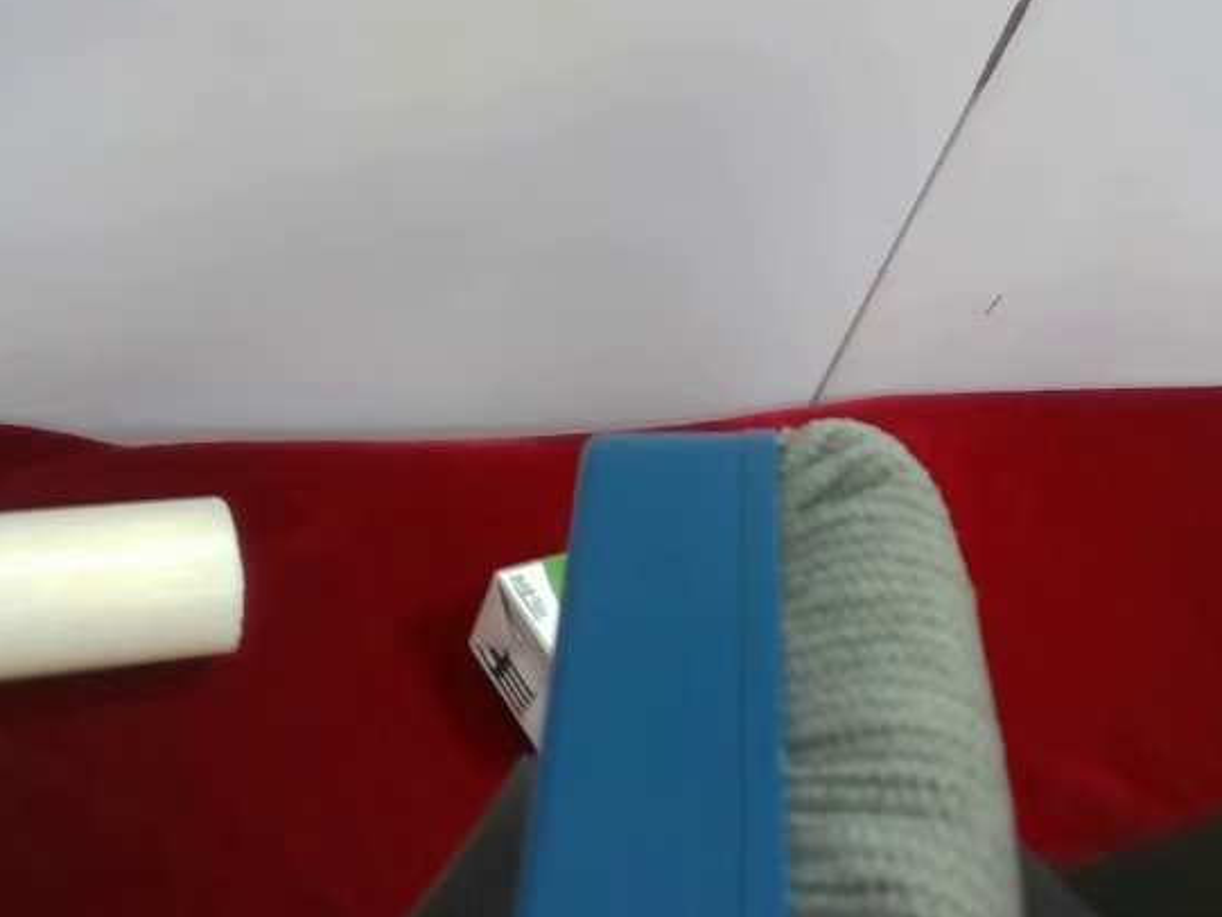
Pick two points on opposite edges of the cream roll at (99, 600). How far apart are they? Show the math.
Physical size: about 4.8 cm
Endpoints: (92, 507), (105, 667)
Apparent size = sqrt((105 - 92)^2 + (667 - 507)^2) = 161 px
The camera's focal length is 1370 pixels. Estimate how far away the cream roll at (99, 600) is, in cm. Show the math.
Distance from the camera = focal length * physical size / apparent size = 1370 * 4.8 / 161 = 40.8 cm
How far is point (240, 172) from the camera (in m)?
0.46
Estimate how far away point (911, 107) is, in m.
0.55
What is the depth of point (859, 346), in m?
0.65
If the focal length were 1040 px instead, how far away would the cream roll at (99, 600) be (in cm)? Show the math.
Distance from the camera = focal length * physical size / apparent size = 1040 * 4.8 / 161 = 31.0 cm
